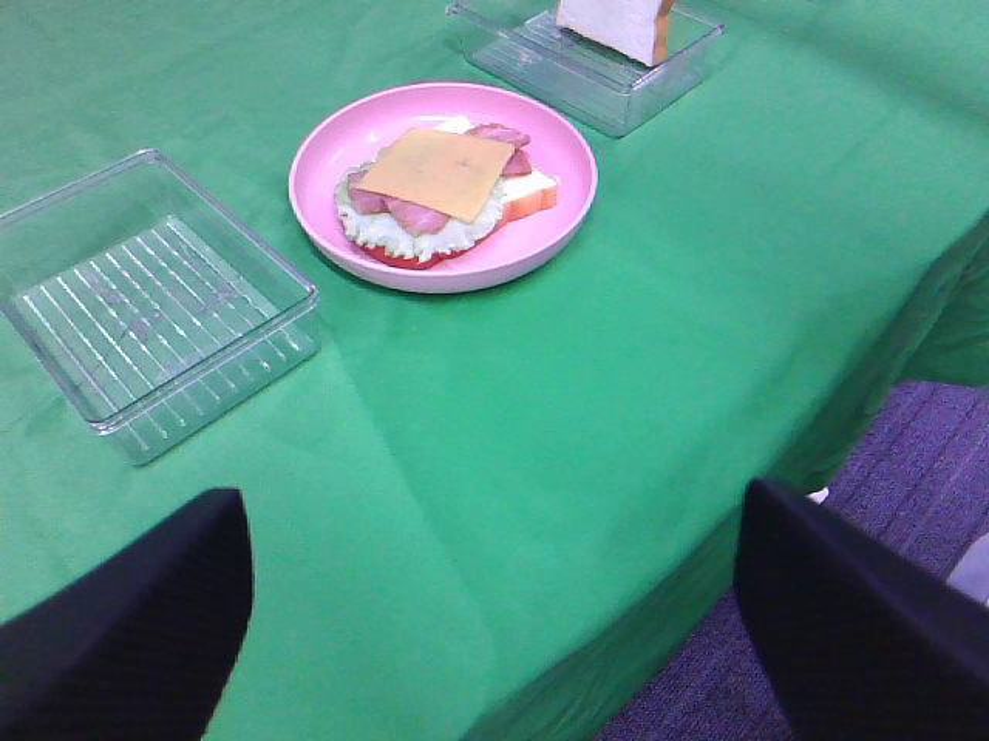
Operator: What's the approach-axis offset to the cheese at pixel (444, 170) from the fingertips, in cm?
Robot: 42.3cm or so.
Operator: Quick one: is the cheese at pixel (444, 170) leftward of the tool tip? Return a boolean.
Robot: True
